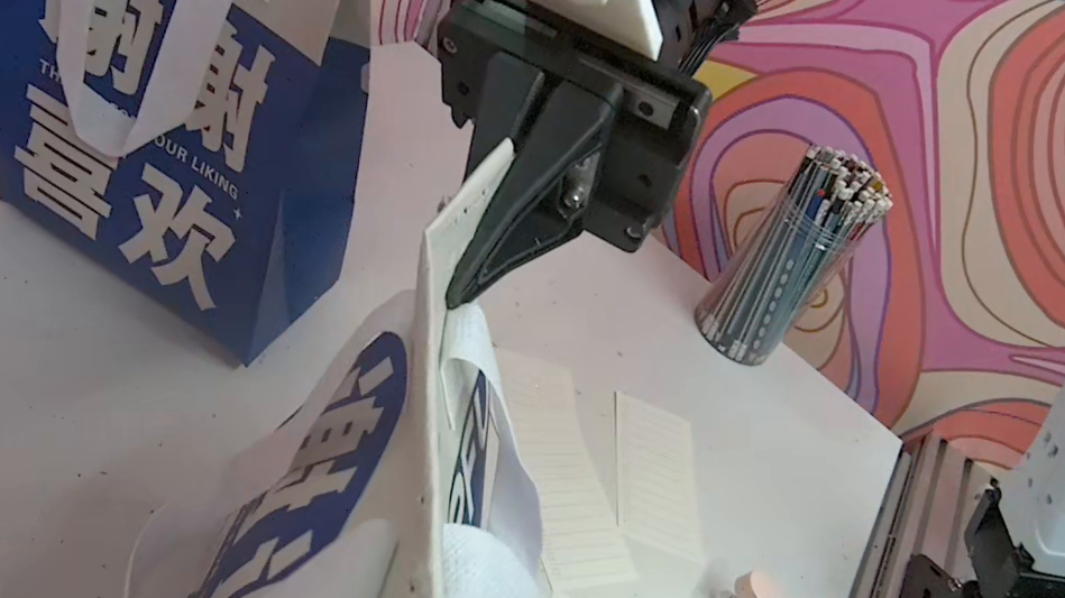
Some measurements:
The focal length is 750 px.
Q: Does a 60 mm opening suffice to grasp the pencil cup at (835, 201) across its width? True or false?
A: False
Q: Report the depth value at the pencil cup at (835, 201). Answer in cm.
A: I'd estimate 63 cm.
